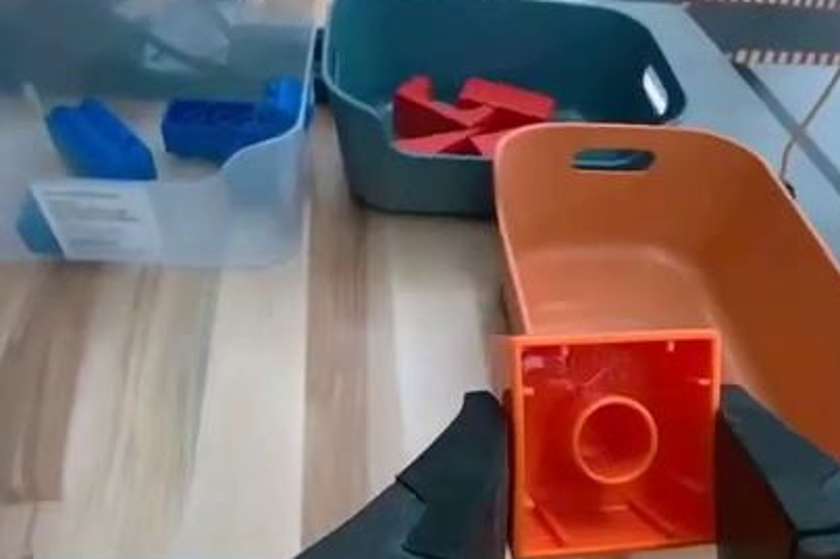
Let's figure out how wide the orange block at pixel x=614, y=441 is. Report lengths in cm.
Maybe 2.7cm.
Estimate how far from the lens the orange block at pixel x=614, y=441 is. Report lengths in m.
Depth: 0.097m.
